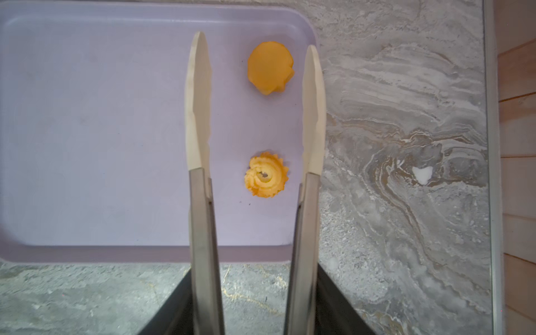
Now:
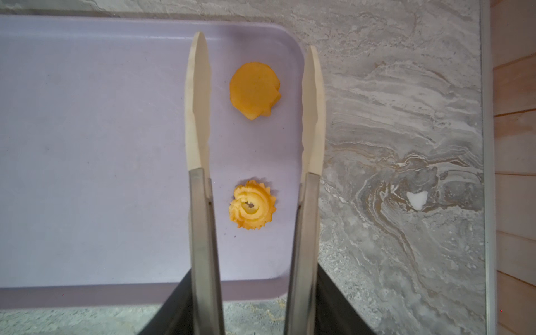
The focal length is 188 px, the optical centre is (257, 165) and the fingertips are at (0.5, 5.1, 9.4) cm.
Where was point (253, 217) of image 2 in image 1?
[267, 185]
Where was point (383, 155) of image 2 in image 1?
[389, 132]
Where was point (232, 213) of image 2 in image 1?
[248, 181]
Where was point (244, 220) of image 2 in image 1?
[258, 187]
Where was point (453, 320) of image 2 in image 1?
[459, 292]
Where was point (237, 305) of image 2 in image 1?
[250, 270]
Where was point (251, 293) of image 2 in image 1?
[263, 257]
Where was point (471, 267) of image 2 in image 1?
[476, 241]
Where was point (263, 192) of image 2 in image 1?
[277, 162]
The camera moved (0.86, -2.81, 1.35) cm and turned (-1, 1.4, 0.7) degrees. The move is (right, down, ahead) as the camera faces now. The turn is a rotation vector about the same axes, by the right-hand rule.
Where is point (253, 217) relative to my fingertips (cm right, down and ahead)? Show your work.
Same point in image 1: (267, 185)
Lens distortion: small
With the camera's turn undone = (267, 185) rotated by (1, -1.4, -0.7) degrees = (263, 182)
Parallax in y = 182 − 217 = -35 px
Pixels from centre = 182 − 165 = 17 px
Depth = (focal length × move down − pixels from centre × move ahead) ÷ parallax = (188 × (-2.81) − 17 × 1.35) ÷ (-35) = (-528.28 − 22.95) ÷ (-35) = -551.23 ÷ (-35) = 15.7 cm
Right of the camera ≈ -0.3 cm
Down from the camera ≈ 4.1 cm
From the fingertips = (right, down, depth) − fingertips = (-0.3, 4.1, 15.7) − (0.5, 5.1, 9.4) = (-0.8, -1.0, 6.3) cm
Between the fingers? no
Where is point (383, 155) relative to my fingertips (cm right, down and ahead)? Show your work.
Same point in image 1: (389, 132)
Lens distortion: small
With the camera's turn undone = (389, 132) rotated by (1, -1.4, -0.7) degrees = (382, 128)
Parallax in y = 128 − 155 = -27 px
Pixels from centre = 128 − 165 = -37 px
Depth = (focal length × move down − pixels from centre × move ahead) ÷ parallax = (188 × (-2.81) − (-37) × 1.35) ÷ (-27) = (-528.28 − (-49.95)) ÷ (-27) = -478.33 ÷ (-27) = 17.7 cm
Right of the camera ≈ 12.0 cm
Down from the camera ≈ -0.8 cm
From the fingertips = (right, down, depth) − fingertips = (12.0, -0.8, 17.7) − (0.5, 5.1, 9.4) = (11.5, -5.9, 8.3) cm
Between the fingers? no
